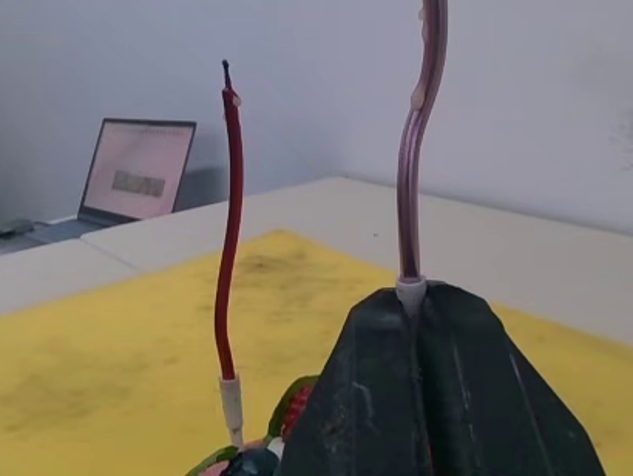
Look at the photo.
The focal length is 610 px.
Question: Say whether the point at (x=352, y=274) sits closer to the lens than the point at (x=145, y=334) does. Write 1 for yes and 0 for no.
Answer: 0

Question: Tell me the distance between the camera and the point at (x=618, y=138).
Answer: 0.62 metres

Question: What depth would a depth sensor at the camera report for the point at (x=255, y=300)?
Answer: 0.45 metres

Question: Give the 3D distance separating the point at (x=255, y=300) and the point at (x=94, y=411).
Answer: 0.16 metres

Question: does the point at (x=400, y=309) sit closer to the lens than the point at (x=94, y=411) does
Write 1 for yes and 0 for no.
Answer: 1

